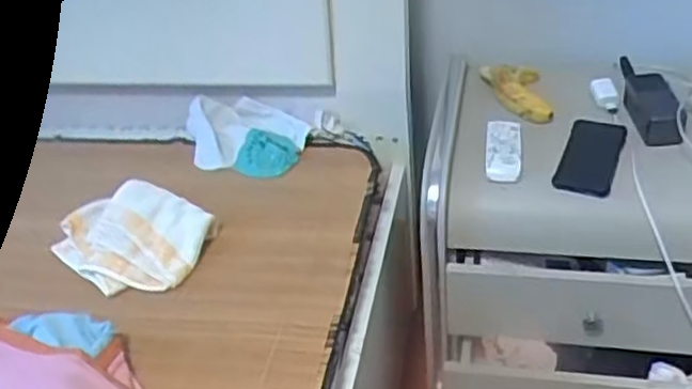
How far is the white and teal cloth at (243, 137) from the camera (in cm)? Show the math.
Edges: (186, 128), (305, 144)
Physical size ≈ 20.7 cm
Size in the image = sqrt((305 - 186)^2 + (144 - 128)^2) = 120 px
Focal length ≈ 740 px
Depth = focal length * physical size / size in the image = 740 * 20.7 / 120 = 127.7 cm
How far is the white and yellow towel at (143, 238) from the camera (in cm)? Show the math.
Edges: (69, 213), (182, 281)
Physical size ≈ 19.2 cm
Size in the image = sqrt((182 - 69)^2 + (281 - 213)^2) = 132 px
Depth = focal length * physical size / size in the image = 740 * 19.2 / 132 = 107.6 cm
